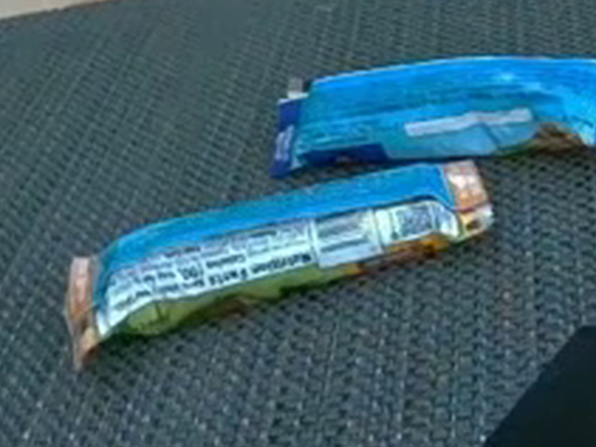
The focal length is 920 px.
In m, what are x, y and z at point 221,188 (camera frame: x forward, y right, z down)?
(0.346, -0.025, -0.013)

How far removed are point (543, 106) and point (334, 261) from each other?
8.1 cm

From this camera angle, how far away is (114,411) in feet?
0.913

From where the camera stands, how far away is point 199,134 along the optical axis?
38.0cm

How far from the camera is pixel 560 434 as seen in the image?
0.239ft

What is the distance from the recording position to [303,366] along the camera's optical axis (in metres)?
0.265

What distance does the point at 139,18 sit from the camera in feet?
1.585

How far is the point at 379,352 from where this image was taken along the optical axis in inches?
10.18

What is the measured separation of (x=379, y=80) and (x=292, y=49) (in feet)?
0.332

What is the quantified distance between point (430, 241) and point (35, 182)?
0.599 ft

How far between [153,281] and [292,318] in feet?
0.133

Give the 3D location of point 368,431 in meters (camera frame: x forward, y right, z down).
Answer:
(0.240, 0.019, 0.053)

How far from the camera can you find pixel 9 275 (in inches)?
13.63

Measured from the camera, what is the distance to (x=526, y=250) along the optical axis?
26.8cm

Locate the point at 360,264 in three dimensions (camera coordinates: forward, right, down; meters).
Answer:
(0.276, 0.019, 0.012)

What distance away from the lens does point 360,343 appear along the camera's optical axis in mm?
264
